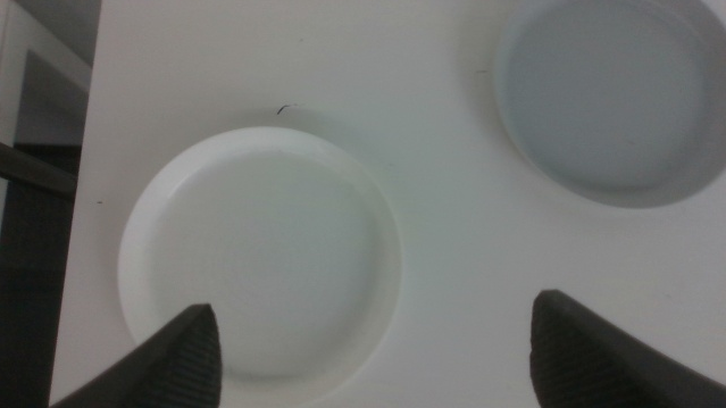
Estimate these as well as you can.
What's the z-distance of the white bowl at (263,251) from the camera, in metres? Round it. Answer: 0.36 metres.
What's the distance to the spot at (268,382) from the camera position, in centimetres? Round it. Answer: 34 centimetres.
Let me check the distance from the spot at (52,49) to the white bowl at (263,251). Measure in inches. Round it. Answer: 13 inches.
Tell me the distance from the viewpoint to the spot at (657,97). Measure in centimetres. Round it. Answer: 39 centimetres.
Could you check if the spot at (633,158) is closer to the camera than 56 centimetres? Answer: Yes.
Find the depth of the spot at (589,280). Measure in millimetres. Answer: 361 millimetres.
